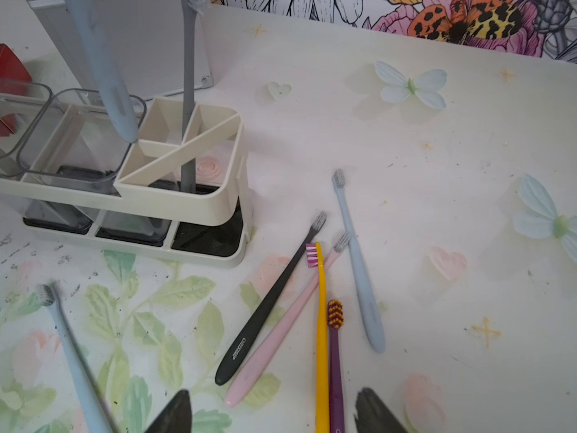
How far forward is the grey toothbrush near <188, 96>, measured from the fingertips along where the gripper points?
156 mm
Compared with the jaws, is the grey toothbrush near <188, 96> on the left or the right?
left
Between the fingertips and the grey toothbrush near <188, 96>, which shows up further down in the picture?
the fingertips
